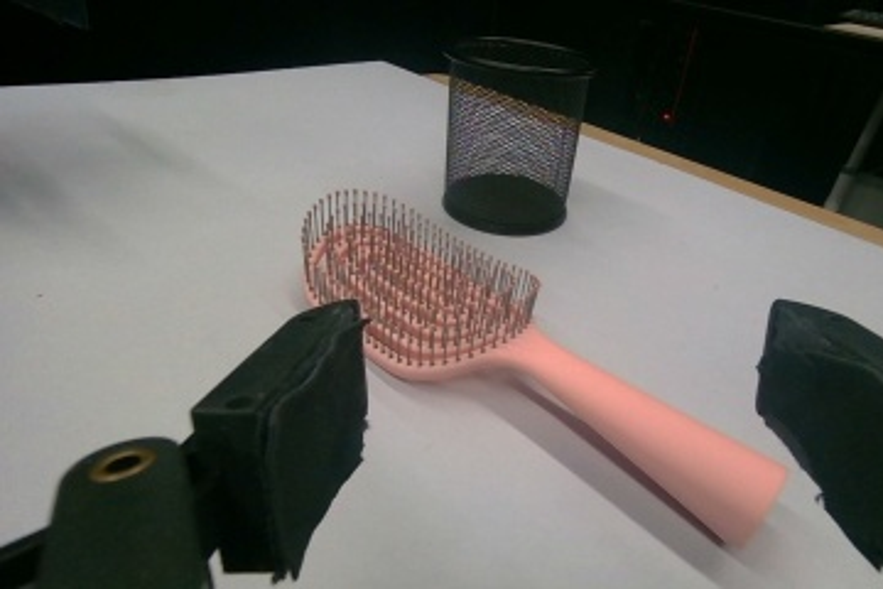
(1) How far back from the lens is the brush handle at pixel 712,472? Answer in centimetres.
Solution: 16.5cm
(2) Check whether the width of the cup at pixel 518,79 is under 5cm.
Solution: No
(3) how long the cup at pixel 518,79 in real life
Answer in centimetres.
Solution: 12.2cm
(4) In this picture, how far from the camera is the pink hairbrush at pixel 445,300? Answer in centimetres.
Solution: 23.5cm
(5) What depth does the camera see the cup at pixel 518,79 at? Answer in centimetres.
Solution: 28.0cm
